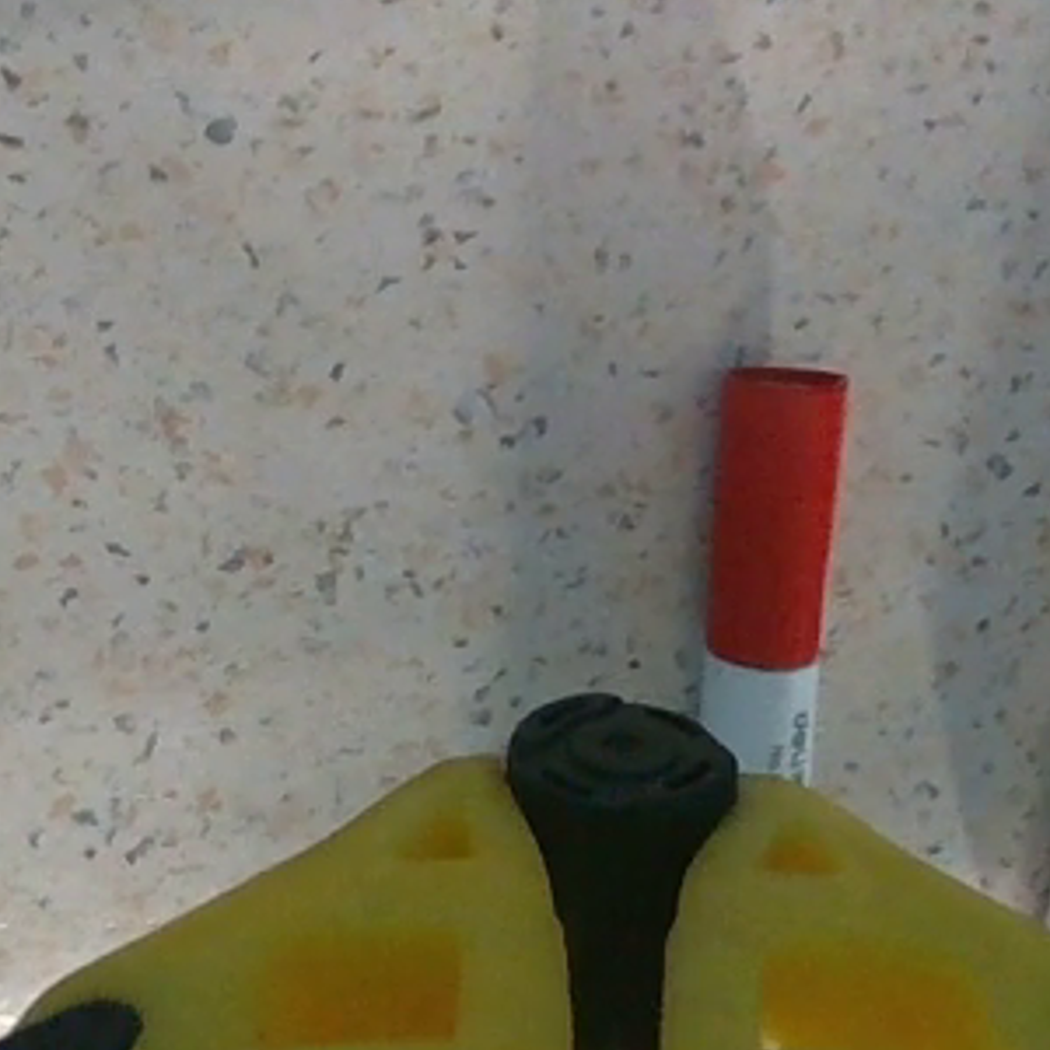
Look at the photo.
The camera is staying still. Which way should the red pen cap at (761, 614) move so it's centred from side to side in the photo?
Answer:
left
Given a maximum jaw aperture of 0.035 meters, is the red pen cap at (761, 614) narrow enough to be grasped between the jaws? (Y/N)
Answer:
Y
